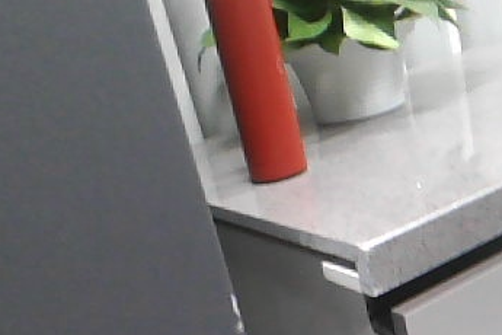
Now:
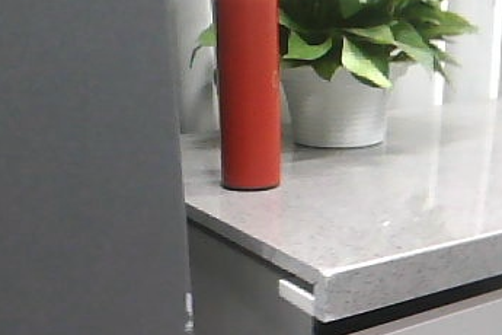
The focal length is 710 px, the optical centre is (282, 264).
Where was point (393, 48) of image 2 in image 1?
[396, 7]
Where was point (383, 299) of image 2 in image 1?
[429, 262]
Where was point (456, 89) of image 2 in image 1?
[469, 33]
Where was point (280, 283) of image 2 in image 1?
[323, 266]
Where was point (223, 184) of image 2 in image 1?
[251, 180]
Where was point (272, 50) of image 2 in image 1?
[271, 36]
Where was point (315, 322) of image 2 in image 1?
[365, 298]
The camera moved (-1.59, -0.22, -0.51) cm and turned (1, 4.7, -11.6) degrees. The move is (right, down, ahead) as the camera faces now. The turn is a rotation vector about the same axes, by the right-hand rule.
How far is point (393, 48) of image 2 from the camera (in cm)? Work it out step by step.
Same point in image 1: (396, 7)
Lens distortion: small
With the camera's turn undone = (396, 7) rotated by (-1, -4.7, 11.6) degrees = (384, 46)
Disparity in x = 384 - 393 = -9 px, too small to triangulate
Depth by eye ~ 97.0 cm
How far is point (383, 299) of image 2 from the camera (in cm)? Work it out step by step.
Same point in image 1: (429, 262)
Lens distortion: small
With the camera's turn undone = (429, 262) rotated by (-1, -4.7, 11.6) degrees = (366, 298)
Disparity in x = 366 - 383 = -17 px
Pixels from centre = 366 - 282 = 84 px
Depth = (focal length * move right - pixels from centre * move ahead) / disparity = (710 * (-1.59) - 84 * (-0.51)) / (-17) = (-1128.9 - (-42.84)) / (-17) = -1086.06 / (-17) = 63.9 cm
